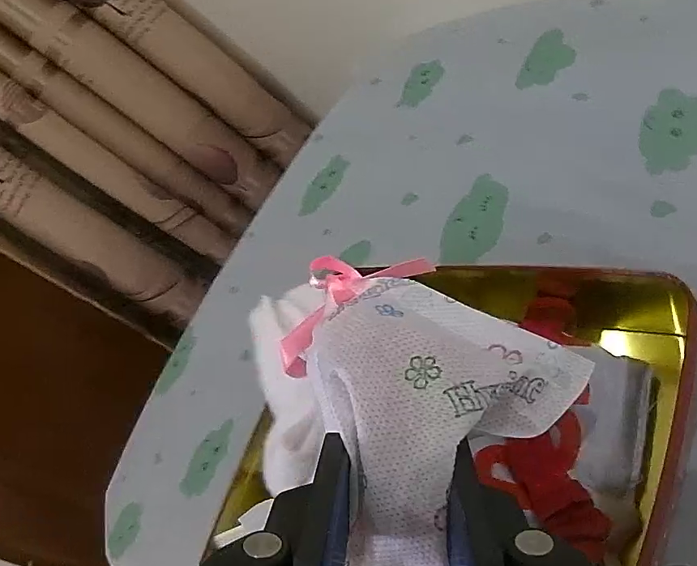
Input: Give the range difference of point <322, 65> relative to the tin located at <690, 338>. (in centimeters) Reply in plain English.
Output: Compared with the tin located at <690, 338>, point <322, 65> is farther from the lens by 52.0 centimeters.
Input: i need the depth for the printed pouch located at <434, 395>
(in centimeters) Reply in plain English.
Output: The printed pouch located at <434, 395> appears at a camera distance of 11.8 centimeters.
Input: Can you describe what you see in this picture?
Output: My gripper is at a white printed pouch tied with a pink ribbon, over a shiny gold container holding red and white items, on a light blue cloth with green cloud-like shapes.
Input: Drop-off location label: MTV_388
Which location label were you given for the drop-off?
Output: MTV_388
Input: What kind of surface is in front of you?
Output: A light blue-grey cloth printed with green cloud-like shapes.
